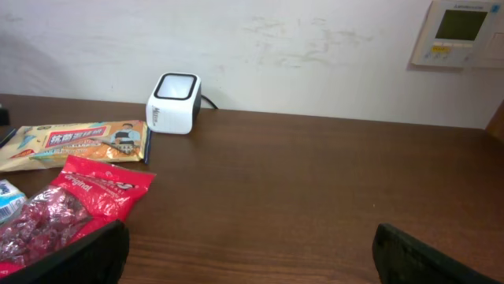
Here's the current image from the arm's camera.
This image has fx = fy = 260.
* **lateral gap from the fingertips to the red snack bag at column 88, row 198:** left 7 inches
* **jaw tips to the red snack bag forward along the gripper's axis:** 6 inches
